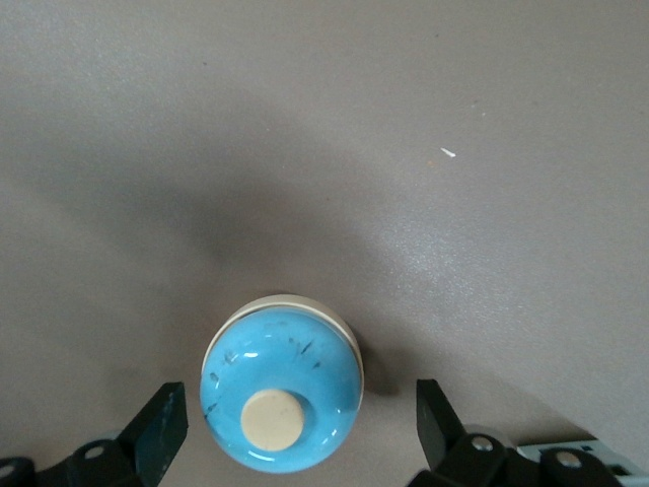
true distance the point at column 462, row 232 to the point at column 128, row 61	0.150 metres
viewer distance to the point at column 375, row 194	0.158 metres
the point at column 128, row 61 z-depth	0.154 metres
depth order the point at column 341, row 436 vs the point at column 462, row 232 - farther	the point at column 462, row 232
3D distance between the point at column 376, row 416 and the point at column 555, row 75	0.156 metres
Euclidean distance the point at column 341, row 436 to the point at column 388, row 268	0.065 metres
